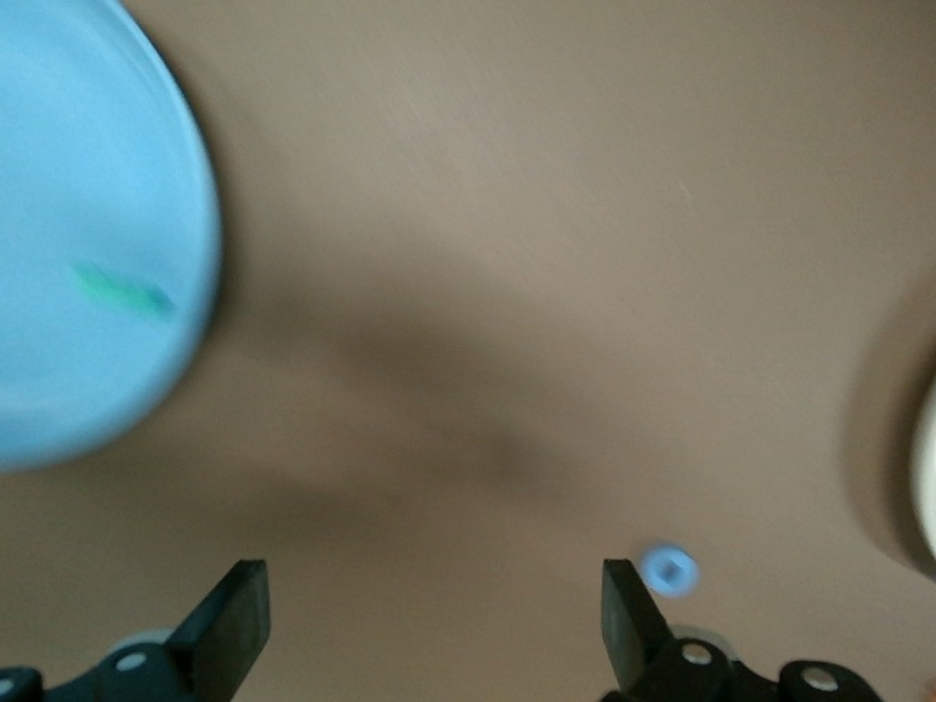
The forward offset of the blue plate @ x=108, y=201 from the gripper's fingertips along the gripper's axis is 6.6 centimetres.
In end-effector coordinates, the vertical delta from the gripper's pointing axis to the blue plate @ x=108, y=201 is 11.8 centimetres up.
Seen from the wrist camera, the blue plate @ x=108, y=201 is offset from the fingertips by 13.2 centimetres left.
